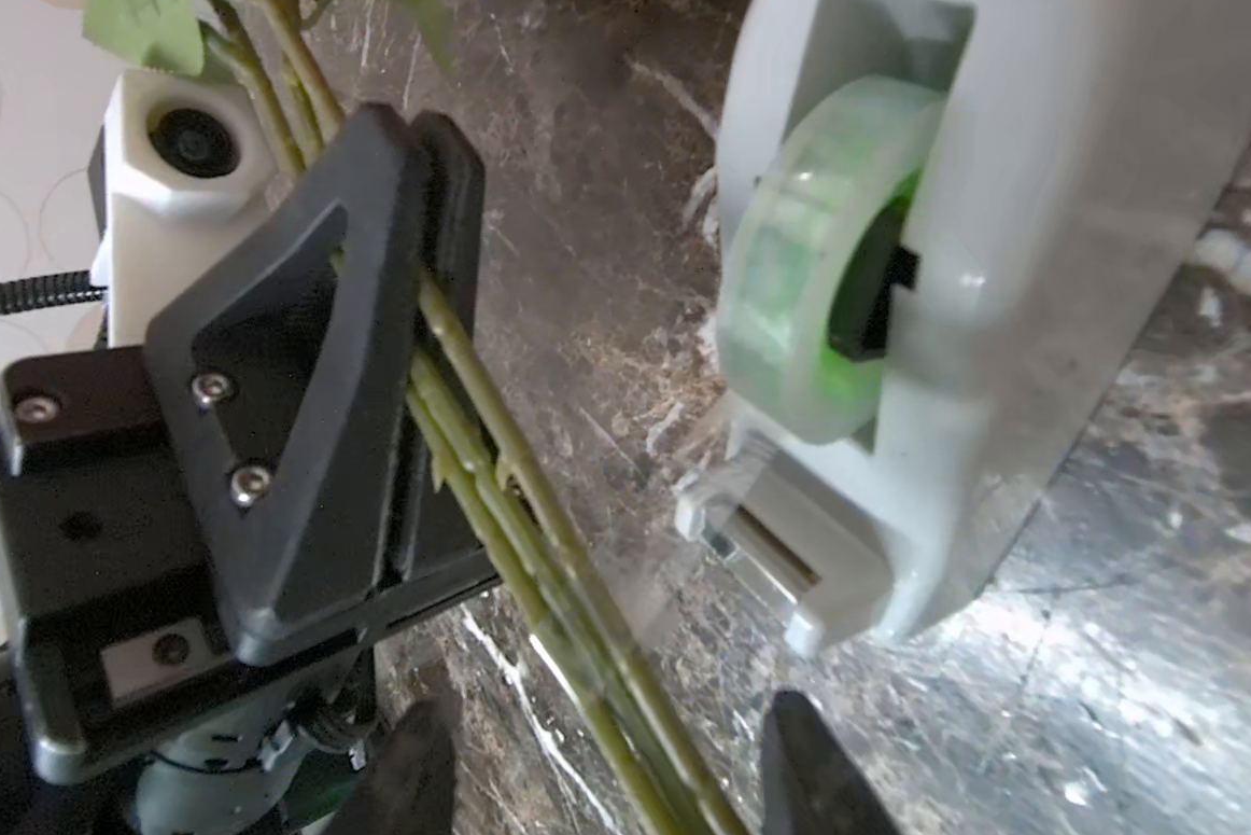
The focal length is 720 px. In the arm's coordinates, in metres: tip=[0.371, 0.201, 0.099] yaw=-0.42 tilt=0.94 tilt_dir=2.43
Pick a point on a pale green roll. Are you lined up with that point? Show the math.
Pale green roll: pixel (856, 150)
Going straight down, the gripper lands at: (643, 717)
Gap right in the image: about 0.008 m
Gap up in the image: about 0.071 m
Image right, in the arm's axes = (cos(yaw), sin(yaw)) = (cos(-0.42), sin(-0.42)) = (0.913, -0.408)
Image up, in the arm's axes = (-sin(yaw), cos(yaw)) = (0.408, 0.913)
Move = gap right * image right + gap up * image up = 0.008 * (0.913, -0.408) + 0.071 * (0.408, 0.913) = (0.036, 0.062) m
New position = tip + move = (0.371, 0.201) + (0.036, 0.062) = (0.407, 0.263) m
Distance to move = sqrt(0.036^2 + 0.062^2) = 0.072 m
Lined up (within 0.02 m)? 0.072 >= 0.02, so no
